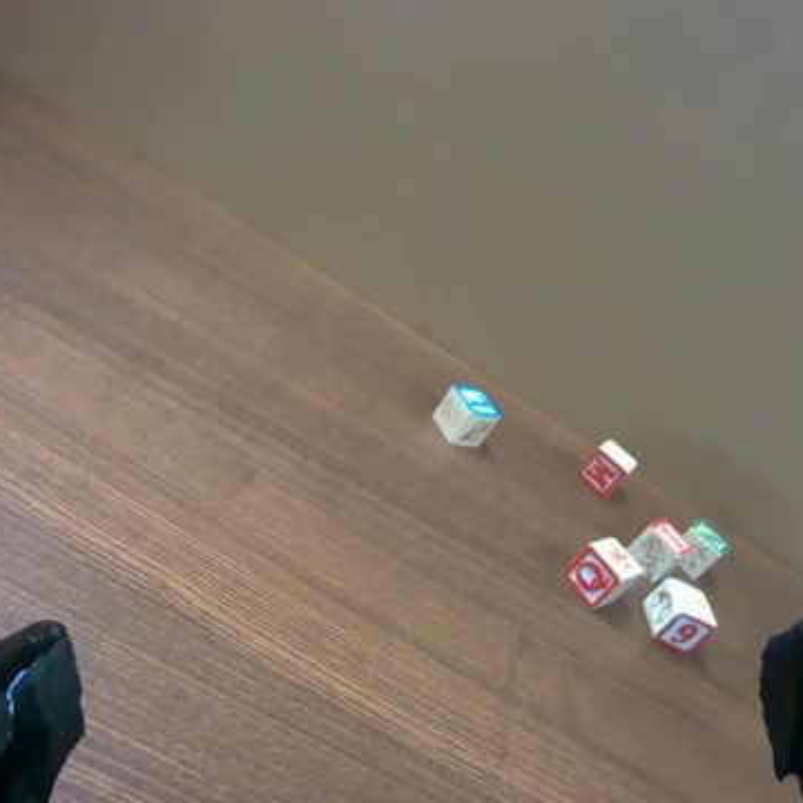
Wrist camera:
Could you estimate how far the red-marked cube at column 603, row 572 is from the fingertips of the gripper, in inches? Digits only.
14.3
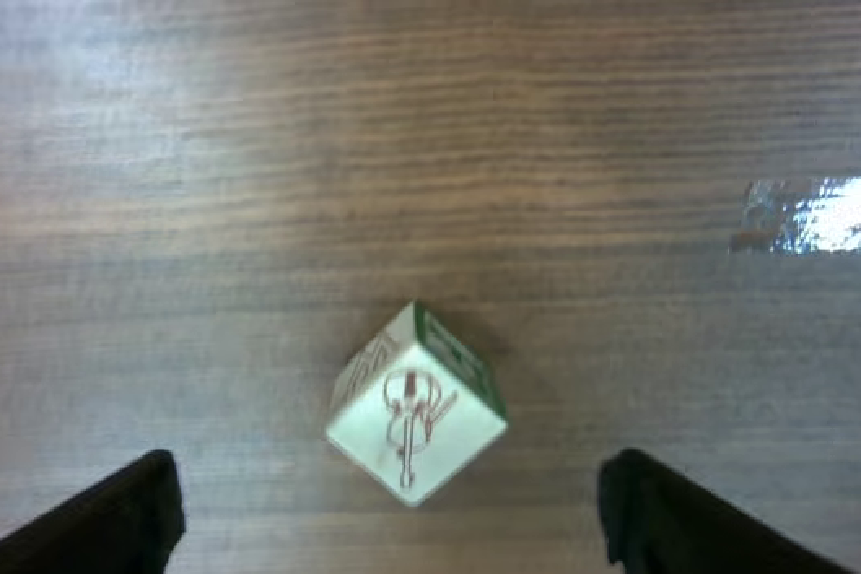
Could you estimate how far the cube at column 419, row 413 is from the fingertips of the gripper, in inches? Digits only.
0.8
